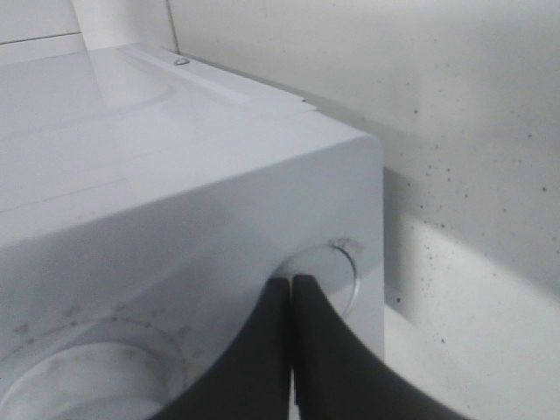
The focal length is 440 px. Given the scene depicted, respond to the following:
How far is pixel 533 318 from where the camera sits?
114 mm

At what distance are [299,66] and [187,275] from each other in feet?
0.370

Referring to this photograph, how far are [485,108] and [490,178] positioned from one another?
18mm

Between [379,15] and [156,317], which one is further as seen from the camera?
[379,15]

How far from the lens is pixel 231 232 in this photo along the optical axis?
10.5 cm

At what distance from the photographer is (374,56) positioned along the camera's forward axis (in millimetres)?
142

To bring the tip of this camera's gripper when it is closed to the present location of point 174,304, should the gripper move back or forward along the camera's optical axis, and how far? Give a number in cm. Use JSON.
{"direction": "back", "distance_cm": 1.9}

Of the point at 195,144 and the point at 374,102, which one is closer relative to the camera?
the point at 195,144

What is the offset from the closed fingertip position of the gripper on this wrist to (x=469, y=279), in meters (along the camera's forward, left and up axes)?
(0.010, -0.056, 0.006)

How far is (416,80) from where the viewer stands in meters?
0.128

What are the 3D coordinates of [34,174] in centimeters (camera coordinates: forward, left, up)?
(10.8, 6.0, 0.5)

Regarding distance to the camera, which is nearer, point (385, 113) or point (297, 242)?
point (297, 242)

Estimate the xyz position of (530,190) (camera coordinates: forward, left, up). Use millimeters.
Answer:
(105, -59, 1)

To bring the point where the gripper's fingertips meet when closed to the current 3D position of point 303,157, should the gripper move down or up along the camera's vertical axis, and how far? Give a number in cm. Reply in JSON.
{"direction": "up", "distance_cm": 4.1}

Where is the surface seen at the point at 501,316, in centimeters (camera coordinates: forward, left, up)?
(12.3, -6.1, -3.4)

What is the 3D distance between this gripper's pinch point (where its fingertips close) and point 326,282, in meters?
0.015

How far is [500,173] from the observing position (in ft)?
0.366

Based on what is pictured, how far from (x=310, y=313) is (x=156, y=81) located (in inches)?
5.69

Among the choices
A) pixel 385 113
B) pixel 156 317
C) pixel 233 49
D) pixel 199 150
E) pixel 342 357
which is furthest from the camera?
pixel 233 49

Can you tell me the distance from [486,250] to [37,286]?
0.110 meters

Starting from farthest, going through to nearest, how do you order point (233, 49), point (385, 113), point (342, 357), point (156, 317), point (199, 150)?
point (233, 49), point (385, 113), point (199, 150), point (156, 317), point (342, 357)

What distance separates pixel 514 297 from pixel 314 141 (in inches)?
2.66

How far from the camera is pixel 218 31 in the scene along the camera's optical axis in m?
0.251

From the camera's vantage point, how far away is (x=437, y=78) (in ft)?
0.398

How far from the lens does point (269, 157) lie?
11.3 centimetres

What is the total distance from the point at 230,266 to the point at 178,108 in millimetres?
75

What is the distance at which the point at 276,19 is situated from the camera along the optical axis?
0.191 meters
